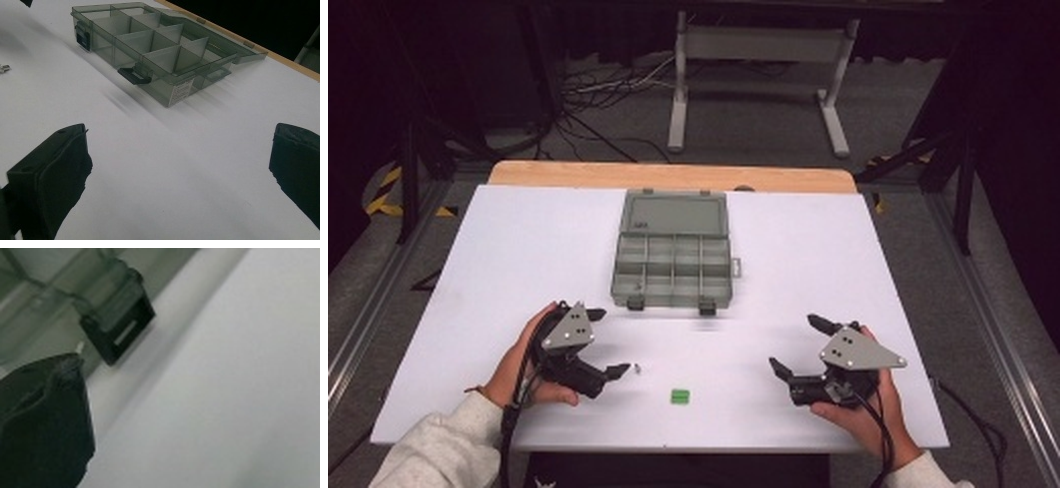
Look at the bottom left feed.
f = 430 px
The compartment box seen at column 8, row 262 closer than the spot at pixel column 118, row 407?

No

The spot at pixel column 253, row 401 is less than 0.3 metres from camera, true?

Yes

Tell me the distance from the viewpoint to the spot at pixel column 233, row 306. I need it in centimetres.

Approx. 17.3 centimetres

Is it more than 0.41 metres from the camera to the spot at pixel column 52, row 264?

No

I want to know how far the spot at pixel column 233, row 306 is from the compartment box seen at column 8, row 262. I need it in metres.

Approx. 0.099 metres

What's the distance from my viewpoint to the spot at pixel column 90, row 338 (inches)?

Approx. 6.2 inches

